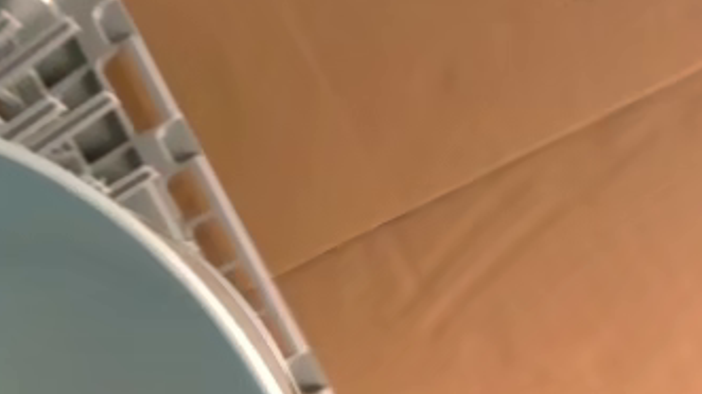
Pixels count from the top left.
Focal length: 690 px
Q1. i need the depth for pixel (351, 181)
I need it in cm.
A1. 60.2

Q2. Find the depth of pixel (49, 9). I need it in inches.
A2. 18.7

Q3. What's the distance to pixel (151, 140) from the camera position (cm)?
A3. 48.3

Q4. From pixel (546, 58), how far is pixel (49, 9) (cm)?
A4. 36.6

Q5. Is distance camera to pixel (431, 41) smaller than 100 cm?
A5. Yes

